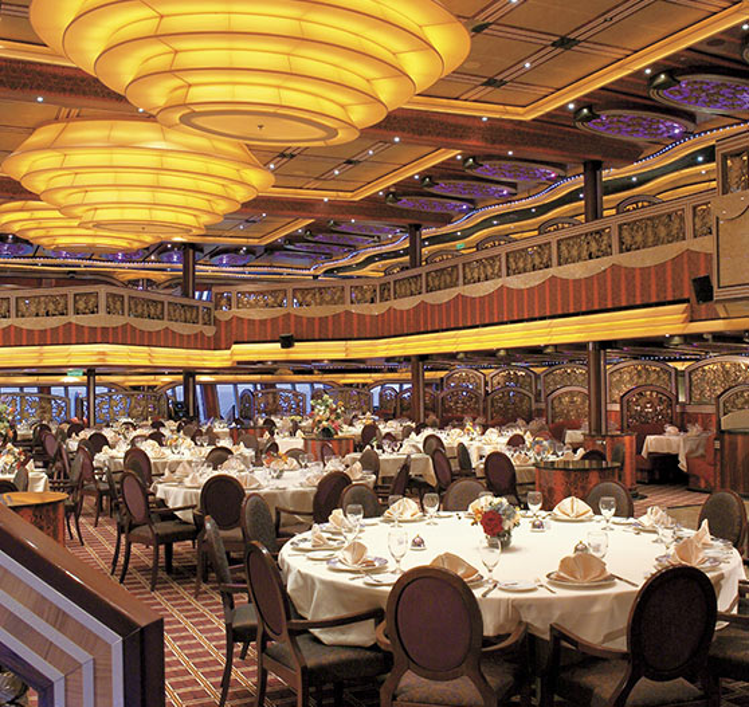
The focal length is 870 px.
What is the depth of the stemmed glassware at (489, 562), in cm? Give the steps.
Edge pixels: (498, 539), (489, 581)
Actual size ~ 19.2 cm
Size in pixels = sqrt((498 - 489)**2 + (581 - 539)**2) = 43 px
Distance from the camera = focal length * actual size / size in pixels = 870 * 19.2 / 43 = 388.5 cm
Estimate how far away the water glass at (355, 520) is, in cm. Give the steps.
Edge pixels: (355, 503), (355, 537)
Actual size ~ 18.4 cm
Size in pixels = 537 - 503 = 34 px
Distance from the camera = focal length * actual size / size in pixels = 870 * 18.4 / 34 = 470.8 cm
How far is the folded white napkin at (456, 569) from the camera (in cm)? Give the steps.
Edge pixels: (435, 557), (481, 578)
Actual size ~ 22.9 cm
Size in pixels = sqrt((481 - 435)**2 + (578 - 557)**2) = 51 px
Distance from the camera = focal length * actual size / size in pixels = 870 * 22.9 / 51 = 390.6 cm
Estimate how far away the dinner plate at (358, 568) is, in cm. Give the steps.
Edge pixels: (327, 565), (388, 564)
Actual size ~ 29.4 cm
Size in pixels = sqrt((388 - 327)**2 + (565 - 564)**2) = 61 px
Distance from the camera = focal length * actual size / size in pixels = 870 * 29.4 / 61 = 419.3 cm
